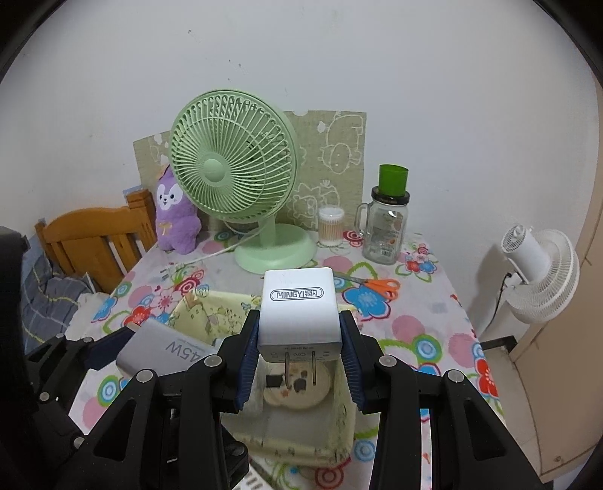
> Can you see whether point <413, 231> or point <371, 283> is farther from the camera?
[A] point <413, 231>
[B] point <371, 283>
A
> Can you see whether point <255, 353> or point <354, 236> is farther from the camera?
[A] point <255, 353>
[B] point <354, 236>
B
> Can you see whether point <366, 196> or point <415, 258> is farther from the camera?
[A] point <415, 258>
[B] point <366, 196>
B
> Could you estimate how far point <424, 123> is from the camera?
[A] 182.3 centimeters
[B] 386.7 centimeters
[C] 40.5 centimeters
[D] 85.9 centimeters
C
